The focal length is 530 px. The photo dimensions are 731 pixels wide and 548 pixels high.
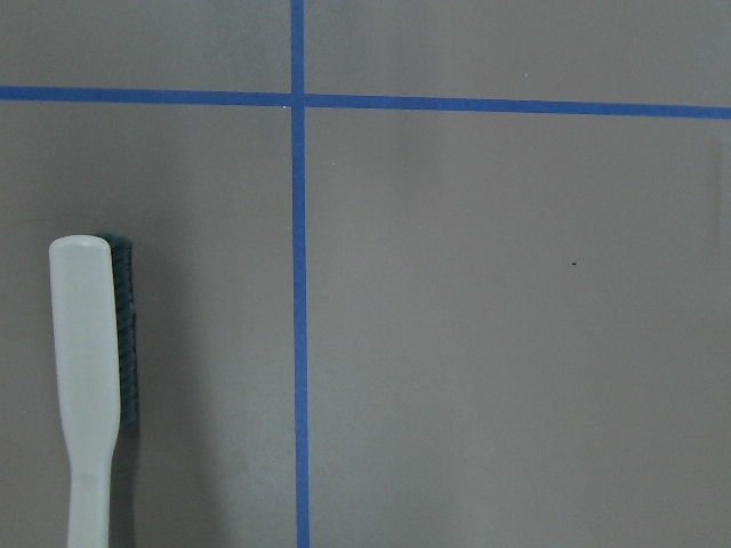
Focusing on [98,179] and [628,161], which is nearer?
[98,179]

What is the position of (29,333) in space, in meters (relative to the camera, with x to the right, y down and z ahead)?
(-0.250, 0.046, 0.390)

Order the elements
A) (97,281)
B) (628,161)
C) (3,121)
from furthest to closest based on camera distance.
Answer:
(628,161)
(3,121)
(97,281)

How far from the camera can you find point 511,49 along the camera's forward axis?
42.9 cm

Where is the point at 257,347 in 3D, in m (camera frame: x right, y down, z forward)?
(-0.085, 0.059, 0.412)

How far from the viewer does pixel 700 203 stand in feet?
1.493

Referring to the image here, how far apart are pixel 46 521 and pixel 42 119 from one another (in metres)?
0.300

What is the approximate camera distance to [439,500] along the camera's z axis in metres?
0.435

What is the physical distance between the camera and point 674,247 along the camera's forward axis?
1.488 feet

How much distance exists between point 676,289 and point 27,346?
1.720ft

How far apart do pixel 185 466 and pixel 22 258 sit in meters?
0.197

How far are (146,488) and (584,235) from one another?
0.404 metres

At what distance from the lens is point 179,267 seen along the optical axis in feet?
1.320

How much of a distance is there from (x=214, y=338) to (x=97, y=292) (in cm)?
9.3

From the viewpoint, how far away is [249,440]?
413mm

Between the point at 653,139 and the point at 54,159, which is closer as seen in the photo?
the point at 54,159

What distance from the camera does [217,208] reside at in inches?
15.92

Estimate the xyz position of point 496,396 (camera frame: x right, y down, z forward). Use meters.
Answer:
(0.107, 0.103, 0.438)

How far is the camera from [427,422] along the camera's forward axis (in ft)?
1.415

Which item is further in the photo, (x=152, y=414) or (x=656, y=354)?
(x=656, y=354)

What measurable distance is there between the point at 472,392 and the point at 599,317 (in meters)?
0.126

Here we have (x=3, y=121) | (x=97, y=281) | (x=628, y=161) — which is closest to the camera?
(x=97, y=281)

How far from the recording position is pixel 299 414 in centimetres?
41.8
